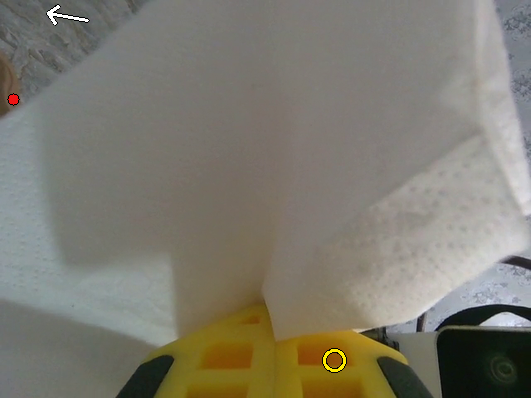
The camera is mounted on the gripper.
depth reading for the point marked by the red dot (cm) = 37.9
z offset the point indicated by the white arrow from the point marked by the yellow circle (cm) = 43.7
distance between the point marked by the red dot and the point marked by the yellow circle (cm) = 46.8
